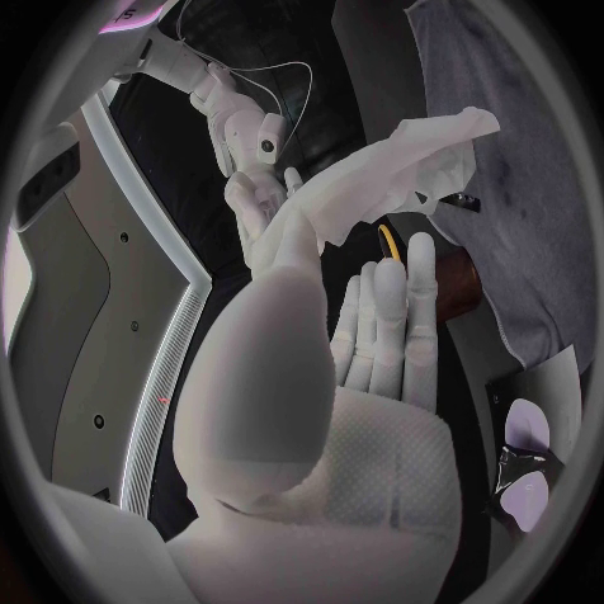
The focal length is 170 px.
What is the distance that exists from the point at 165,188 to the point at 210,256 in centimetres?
59.9

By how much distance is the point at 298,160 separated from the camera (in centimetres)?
88.4

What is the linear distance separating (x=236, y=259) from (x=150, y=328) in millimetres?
800

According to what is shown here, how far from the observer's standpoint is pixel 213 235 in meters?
1.213

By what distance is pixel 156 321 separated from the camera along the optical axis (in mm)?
973

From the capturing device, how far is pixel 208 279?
1449mm

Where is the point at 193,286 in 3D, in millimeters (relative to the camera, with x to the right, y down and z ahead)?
(-923, -109, 1295)

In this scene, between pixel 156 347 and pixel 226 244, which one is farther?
pixel 226 244

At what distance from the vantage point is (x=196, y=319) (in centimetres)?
130.0

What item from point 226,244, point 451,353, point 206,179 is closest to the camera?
point 451,353

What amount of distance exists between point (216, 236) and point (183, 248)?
0.319m

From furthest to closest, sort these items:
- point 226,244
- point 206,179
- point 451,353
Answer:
point 226,244 > point 206,179 > point 451,353

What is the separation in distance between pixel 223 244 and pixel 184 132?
2.379 ft

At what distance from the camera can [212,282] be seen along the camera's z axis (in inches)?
58.75

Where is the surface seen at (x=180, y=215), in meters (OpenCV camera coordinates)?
(-0.959, -0.551, 1.100)

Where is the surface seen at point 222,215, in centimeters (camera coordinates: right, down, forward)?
(-56.4, -49.5, 109.1)

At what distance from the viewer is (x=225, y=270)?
1.449 metres

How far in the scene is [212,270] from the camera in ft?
4.839

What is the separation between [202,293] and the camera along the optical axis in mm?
1378

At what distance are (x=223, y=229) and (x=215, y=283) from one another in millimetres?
504

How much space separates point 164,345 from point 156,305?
0.796 ft
